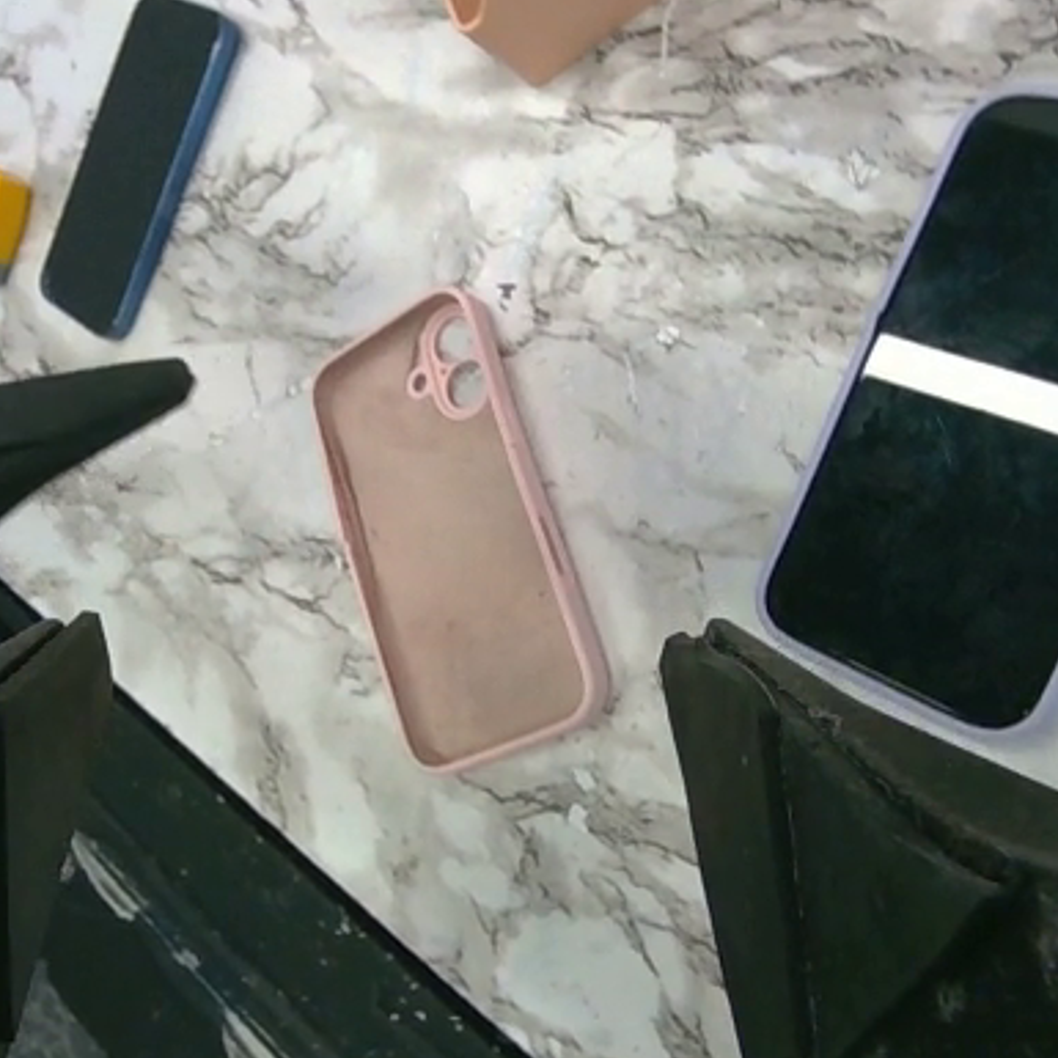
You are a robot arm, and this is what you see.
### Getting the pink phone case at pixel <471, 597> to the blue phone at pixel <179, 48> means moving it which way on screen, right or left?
Left

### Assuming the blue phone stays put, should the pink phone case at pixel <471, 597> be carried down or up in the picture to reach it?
Up

